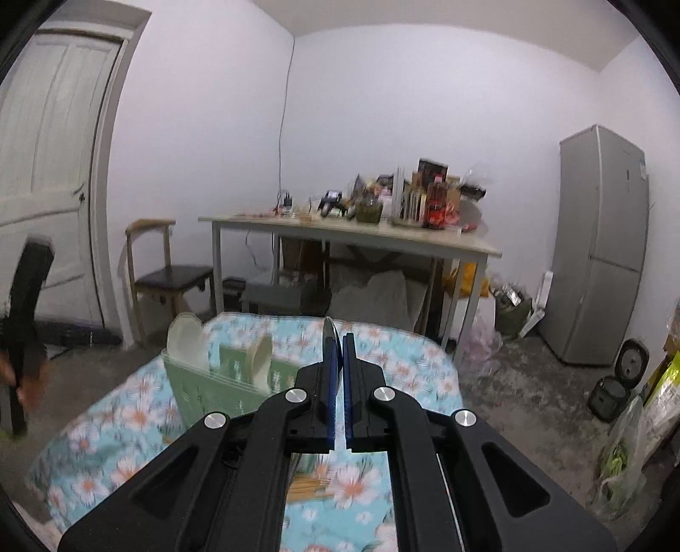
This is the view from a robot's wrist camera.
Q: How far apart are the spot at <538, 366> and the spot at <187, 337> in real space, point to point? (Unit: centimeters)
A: roughly 184.1 centimetres
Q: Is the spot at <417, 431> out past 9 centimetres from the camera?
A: nope
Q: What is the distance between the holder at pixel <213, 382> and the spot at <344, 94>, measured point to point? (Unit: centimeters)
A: roughly 244.2 centimetres
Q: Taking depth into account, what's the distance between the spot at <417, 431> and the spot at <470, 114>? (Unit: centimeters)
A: roughly 232.9 centimetres
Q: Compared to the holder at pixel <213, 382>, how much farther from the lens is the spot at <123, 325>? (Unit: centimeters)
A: roughly 90.2 centimetres
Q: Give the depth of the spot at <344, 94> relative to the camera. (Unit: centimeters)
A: roughly 190.9 centimetres
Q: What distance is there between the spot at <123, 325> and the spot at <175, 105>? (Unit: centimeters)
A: roughly 137.8 centimetres
